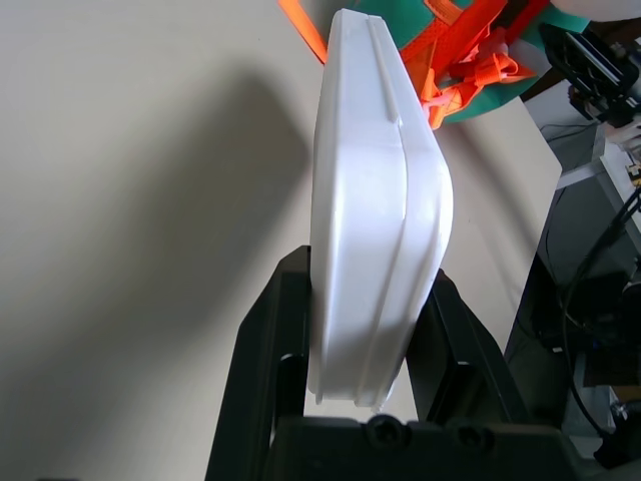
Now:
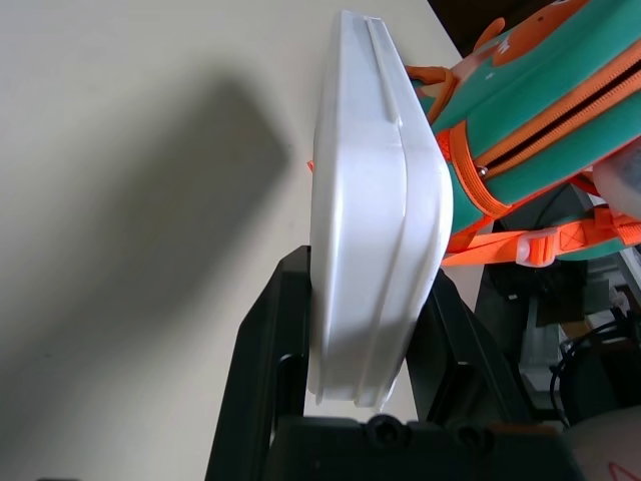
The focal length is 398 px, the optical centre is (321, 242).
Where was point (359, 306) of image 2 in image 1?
moved
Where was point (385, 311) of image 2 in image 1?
moved
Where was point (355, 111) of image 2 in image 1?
on the gripper
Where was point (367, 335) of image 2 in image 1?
moved
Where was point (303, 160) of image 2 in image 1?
hidden
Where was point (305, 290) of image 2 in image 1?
on the gripper
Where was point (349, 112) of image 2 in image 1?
on the gripper
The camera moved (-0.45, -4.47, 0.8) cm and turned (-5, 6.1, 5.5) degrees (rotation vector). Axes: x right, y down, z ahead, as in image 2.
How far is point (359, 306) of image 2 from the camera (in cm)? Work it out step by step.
In image 1: it moved, so can't triangulate
Estimated depth ≈ 9.4 cm
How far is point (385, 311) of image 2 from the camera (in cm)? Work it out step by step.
In image 1: it moved, so can't triangulate
Estimated depth ≈ 9.5 cm
